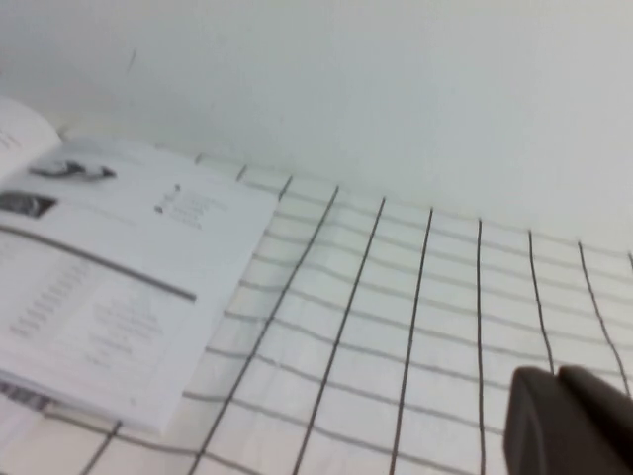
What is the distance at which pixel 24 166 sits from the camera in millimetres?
494

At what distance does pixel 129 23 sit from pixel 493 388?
1.479 feet

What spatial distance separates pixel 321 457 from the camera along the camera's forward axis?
0.322 m

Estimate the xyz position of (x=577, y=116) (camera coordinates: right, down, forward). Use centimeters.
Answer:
(22.5, -11.5, 51.8)

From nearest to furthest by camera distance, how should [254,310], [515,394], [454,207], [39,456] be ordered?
[515,394] → [39,456] → [254,310] → [454,207]

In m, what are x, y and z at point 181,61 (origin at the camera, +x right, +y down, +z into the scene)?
(-0.126, -0.179, 0.573)

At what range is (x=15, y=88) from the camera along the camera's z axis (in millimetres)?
628

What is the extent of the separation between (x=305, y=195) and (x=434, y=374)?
0.247 m

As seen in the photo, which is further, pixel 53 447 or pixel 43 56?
pixel 43 56

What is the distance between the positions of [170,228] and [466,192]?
0.287m

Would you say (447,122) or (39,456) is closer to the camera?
(39,456)

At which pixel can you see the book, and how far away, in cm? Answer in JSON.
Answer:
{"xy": [109, 286], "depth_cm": 38.7}

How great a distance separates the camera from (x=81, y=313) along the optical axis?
36.1cm

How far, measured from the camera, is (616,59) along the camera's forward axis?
485 mm

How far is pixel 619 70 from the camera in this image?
1.608 feet

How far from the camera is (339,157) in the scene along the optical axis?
59.1cm

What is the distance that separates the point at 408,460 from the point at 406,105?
0.329 m

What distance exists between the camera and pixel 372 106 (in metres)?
0.554
